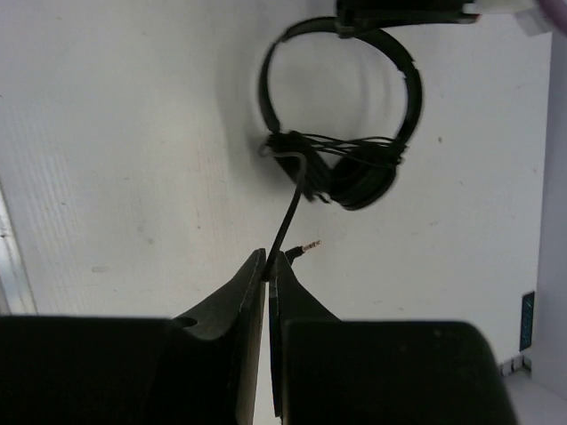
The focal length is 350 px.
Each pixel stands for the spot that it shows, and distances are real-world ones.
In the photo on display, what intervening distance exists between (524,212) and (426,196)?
209 mm

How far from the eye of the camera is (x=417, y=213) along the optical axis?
1.522 ft

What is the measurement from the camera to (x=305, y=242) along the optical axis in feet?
1.33

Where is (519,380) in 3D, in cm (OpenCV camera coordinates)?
(43.6, 31.1, 63.2)

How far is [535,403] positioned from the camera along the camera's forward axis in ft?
1.91

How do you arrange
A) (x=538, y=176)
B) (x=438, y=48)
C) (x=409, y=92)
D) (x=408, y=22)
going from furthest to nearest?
(x=538, y=176), (x=438, y=48), (x=409, y=92), (x=408, y=22)

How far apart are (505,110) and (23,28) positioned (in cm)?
57.0

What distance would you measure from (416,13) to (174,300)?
327mm

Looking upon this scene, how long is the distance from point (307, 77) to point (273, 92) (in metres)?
0.04

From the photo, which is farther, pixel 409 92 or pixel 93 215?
pixel 409 92

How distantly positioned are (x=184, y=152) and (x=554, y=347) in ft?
2.21

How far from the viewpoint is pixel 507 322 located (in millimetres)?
575

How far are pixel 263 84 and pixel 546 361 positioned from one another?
0.67 m

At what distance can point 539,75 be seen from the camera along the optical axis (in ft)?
1.68

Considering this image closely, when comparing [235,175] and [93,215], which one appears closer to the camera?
[93,215]

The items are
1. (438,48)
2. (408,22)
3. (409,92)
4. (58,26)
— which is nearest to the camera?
(408,22)

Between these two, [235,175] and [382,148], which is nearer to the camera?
[382,148]

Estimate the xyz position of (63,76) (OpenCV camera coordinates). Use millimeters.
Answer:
(-187, -115, 294)

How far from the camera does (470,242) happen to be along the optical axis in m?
0.51

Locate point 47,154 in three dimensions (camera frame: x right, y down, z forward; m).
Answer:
(-0.203, -0.050, 0.298)

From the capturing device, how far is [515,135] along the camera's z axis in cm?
51.3

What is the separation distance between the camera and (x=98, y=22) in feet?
0.98

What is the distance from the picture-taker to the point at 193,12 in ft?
1.07
